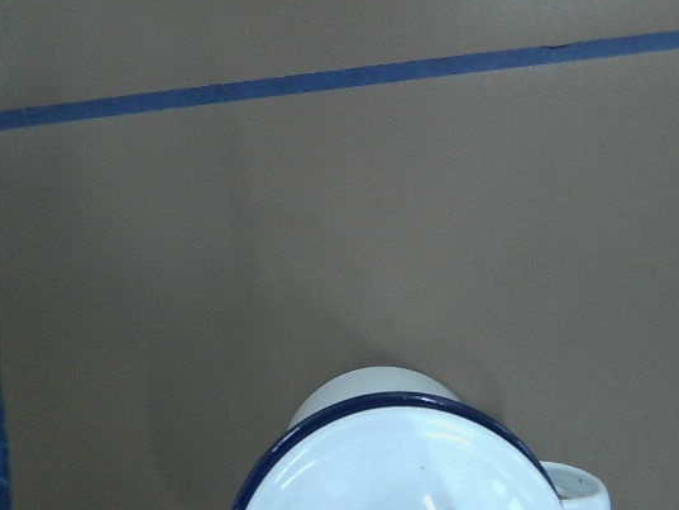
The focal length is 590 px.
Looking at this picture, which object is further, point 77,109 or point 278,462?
point 77,109

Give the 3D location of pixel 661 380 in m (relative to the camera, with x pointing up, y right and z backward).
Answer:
(-0.062, 0.161, -0.285)

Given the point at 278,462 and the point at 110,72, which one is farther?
the point at 110,72

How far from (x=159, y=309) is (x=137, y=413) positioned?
52mm

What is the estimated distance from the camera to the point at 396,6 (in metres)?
0.310

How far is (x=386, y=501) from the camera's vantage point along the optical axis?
7.00 inches

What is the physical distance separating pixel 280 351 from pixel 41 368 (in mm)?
120

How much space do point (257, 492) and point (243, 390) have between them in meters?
0.112

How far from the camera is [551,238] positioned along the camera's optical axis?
294 millimetres

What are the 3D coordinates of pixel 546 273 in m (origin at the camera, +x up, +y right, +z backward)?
(-0.010, 0.105, -0.292)

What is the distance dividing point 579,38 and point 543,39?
0.75 inches

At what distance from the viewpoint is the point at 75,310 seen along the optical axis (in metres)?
0.302

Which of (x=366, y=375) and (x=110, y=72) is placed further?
(x=110, y=72)

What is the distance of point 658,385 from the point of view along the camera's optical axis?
0.284 metres

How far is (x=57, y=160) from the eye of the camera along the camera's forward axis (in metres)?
0.310

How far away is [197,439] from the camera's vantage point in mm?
292

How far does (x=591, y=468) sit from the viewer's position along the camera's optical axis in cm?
28.2
